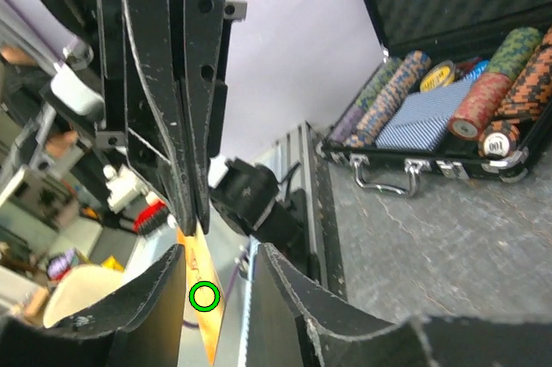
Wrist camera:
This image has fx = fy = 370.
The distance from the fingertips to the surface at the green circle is 1.4 inches.
